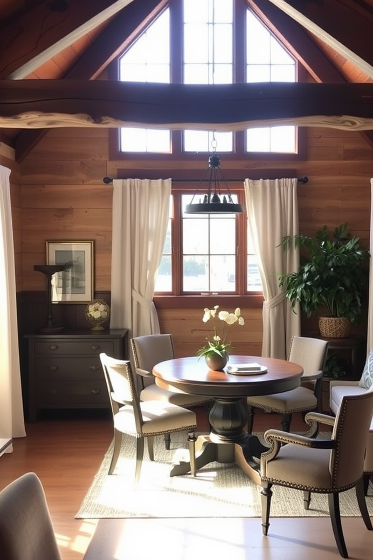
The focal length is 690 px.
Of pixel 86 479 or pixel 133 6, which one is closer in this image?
pixel 86 479

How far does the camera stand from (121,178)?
22.5 feet

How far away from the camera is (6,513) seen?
68.0 inches

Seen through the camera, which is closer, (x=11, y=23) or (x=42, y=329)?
(x=11, y=23)

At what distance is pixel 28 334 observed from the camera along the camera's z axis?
645 centimetres

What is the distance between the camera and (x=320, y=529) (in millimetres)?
2147

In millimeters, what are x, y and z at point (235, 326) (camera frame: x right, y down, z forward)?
(504, 471, 6987)

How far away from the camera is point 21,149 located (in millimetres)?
6723

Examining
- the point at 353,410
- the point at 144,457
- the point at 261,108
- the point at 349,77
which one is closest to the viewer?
the point at 353,410

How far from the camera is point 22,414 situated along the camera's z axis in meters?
6.02

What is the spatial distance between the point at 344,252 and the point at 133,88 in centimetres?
294

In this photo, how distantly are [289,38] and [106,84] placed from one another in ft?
9.14

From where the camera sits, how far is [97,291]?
696cm

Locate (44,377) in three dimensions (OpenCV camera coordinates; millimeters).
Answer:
(-1328, 917, 6452)

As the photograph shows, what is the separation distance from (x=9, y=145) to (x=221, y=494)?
389cm

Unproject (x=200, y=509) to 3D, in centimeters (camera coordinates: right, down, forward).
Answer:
(8, 141, 420)

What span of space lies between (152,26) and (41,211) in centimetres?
213

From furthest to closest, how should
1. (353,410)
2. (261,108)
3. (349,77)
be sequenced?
1. (349,77)
2. (261,108)
3. (353,410)

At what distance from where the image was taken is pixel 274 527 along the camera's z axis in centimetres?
210

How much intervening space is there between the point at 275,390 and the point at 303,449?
697 mm

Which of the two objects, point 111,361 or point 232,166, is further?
point 232,166

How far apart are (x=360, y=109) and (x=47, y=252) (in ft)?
12.2

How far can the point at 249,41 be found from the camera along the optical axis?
22.6ft
